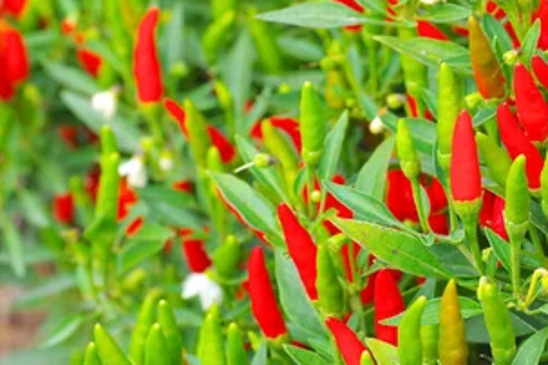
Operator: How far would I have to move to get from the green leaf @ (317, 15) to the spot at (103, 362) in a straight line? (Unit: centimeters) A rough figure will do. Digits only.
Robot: 15
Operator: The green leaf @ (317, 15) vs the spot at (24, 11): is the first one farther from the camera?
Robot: No
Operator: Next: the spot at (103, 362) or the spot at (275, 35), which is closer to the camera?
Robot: spot at (103, 362)
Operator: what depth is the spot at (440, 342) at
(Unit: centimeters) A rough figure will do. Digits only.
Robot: 64
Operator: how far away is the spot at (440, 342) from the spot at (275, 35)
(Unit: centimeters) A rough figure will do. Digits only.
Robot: 28
